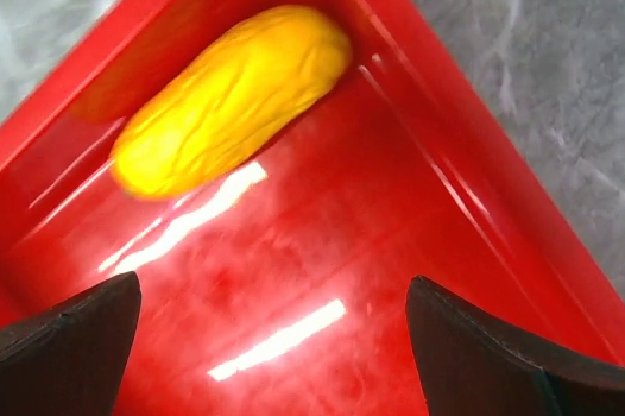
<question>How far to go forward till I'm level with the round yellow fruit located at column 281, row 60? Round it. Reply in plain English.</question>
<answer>Roughly 9 cm.</answer>
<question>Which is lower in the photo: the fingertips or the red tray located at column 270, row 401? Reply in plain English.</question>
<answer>The red tray located at column 270, row 401 is lower in the photo.</answer>
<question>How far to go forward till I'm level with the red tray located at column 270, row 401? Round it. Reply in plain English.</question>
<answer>Roughly 2 cm.</answer>
